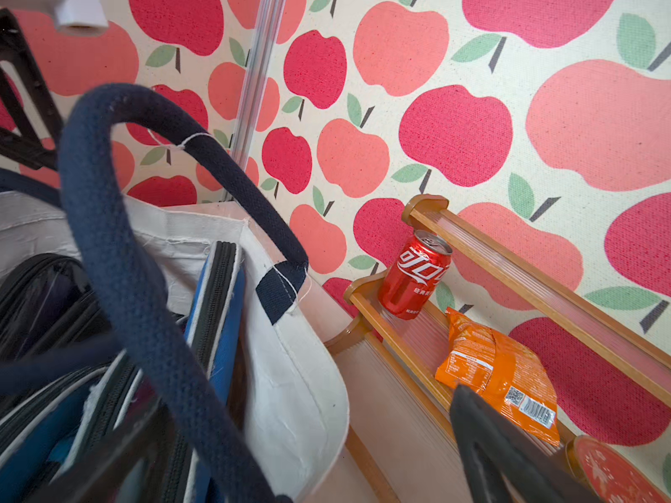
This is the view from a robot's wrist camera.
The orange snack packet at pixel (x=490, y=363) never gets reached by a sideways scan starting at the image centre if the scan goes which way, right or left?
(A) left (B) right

(A)

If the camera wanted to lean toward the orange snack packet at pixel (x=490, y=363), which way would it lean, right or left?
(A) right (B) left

(A)

